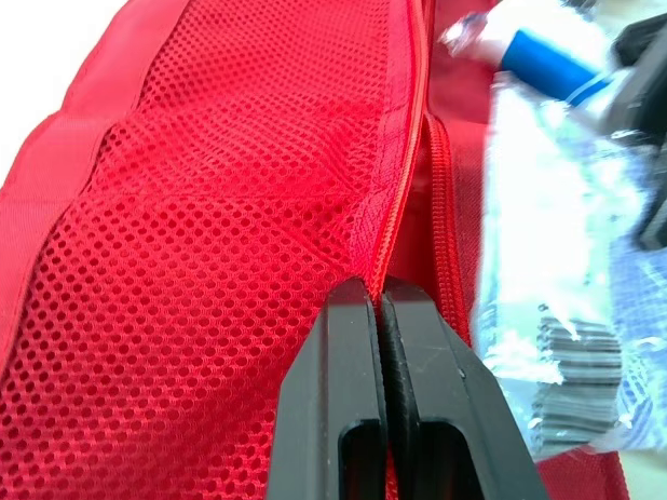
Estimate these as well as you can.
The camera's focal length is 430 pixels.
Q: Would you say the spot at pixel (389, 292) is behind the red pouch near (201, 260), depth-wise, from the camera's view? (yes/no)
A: No
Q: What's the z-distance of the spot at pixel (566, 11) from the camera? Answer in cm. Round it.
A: 17 cm
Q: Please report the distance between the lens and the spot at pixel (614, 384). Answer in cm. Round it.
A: 10 cm
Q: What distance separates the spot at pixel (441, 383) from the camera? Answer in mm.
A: 61 mm
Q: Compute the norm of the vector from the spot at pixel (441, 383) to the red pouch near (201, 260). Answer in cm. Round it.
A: 7 cm
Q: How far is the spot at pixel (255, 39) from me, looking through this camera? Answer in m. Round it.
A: 0.17 m
